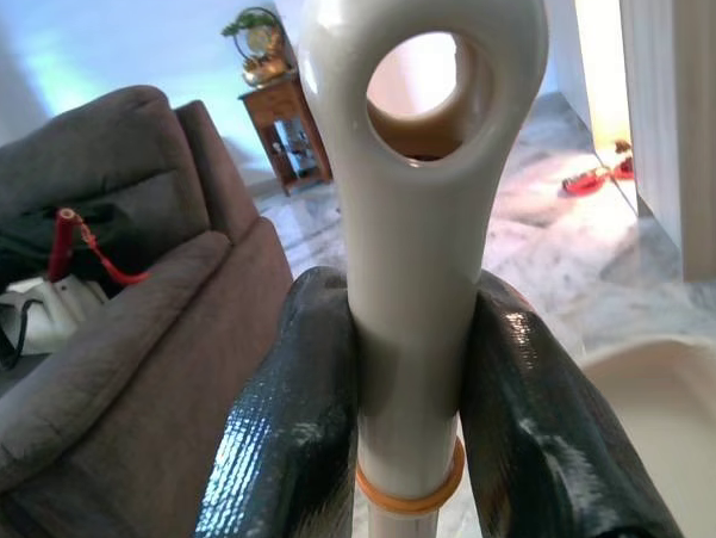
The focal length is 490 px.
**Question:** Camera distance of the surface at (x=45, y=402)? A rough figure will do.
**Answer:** 83 centimeters

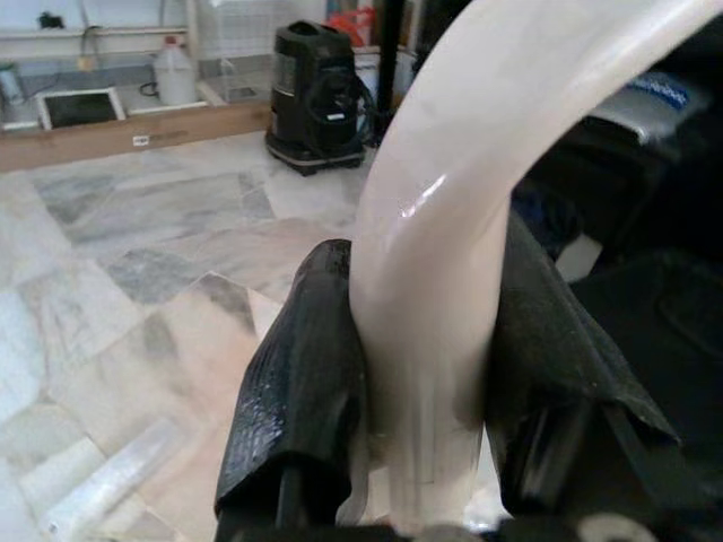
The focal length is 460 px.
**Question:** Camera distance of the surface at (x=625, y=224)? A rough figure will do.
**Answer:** 88 centimeters

